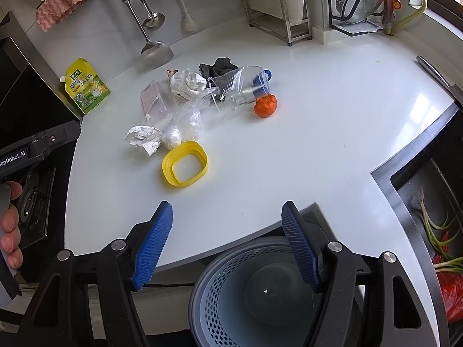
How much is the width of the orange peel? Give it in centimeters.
4.2 cm.
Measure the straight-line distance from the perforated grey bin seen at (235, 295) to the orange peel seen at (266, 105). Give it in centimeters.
43.7 cm.
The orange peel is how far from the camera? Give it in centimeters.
30.9 cm.
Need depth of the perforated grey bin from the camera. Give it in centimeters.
41.2 cm.
